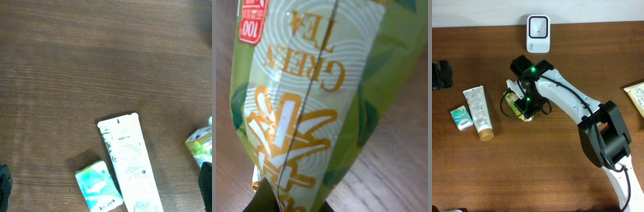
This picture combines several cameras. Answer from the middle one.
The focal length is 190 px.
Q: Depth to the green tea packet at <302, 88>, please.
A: About 57 millimeters.
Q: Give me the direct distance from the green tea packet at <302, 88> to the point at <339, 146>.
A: About 22 millimeters.
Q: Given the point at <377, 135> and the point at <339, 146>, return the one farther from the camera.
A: The point at <377, 135>.
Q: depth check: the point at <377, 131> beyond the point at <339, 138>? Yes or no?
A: Yes.
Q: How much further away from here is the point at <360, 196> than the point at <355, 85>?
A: About 74 millimeters.
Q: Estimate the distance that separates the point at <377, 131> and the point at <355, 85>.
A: About 65 millimeters.
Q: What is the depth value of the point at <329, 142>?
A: About 62 millimeters.
